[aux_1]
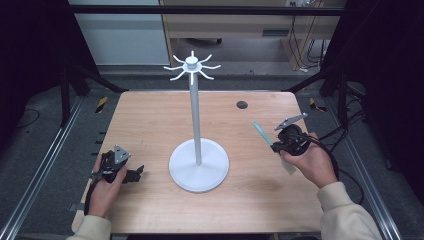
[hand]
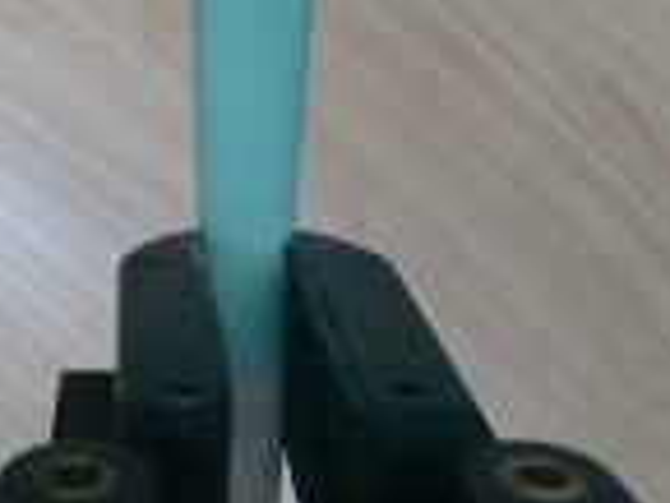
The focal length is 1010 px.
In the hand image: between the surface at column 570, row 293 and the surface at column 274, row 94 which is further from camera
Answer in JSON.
{"value": "surface at column 570, row 293"}
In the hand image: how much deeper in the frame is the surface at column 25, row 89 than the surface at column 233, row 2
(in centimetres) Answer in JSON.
{"value_cm": 15.1}
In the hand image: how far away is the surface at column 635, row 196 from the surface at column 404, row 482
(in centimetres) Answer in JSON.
{"value_cm": 20.5}
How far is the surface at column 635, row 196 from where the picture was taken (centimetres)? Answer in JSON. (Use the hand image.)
{"value_cm": 26.8}
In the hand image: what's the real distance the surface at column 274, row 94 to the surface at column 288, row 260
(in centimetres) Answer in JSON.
{"value_cm": 1.9}
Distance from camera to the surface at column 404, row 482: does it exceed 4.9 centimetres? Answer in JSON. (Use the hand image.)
{"value": true}
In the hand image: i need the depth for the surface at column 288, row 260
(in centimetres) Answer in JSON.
{"value_cm": 10.2}
